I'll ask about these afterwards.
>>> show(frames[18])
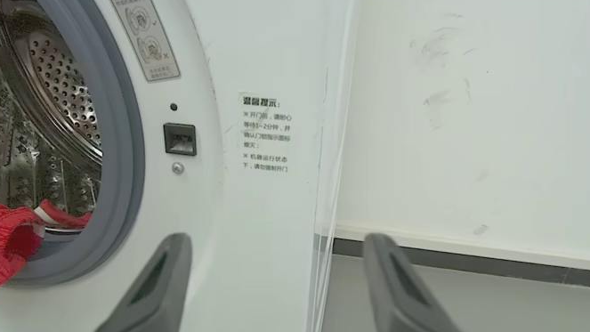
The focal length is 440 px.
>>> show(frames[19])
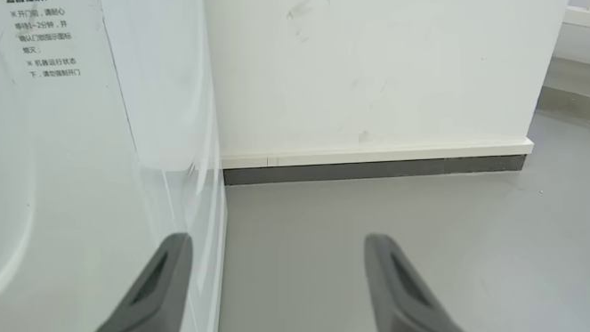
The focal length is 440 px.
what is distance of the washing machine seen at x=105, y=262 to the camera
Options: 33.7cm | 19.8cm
33.7cm
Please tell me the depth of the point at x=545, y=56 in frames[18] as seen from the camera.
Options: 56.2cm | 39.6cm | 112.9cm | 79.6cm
79.6cm
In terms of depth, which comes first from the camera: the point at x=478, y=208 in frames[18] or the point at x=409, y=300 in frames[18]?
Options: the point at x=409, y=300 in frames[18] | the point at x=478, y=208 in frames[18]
the point at x=409, y=300 in frames[18]
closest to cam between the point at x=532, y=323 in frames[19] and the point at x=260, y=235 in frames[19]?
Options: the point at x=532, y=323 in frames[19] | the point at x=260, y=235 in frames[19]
the point at x=532, y=323 in frames[19]
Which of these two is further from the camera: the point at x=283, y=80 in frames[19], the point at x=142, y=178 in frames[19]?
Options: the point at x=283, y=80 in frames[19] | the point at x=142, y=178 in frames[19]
the point at x=283, y=80 in frames[19]
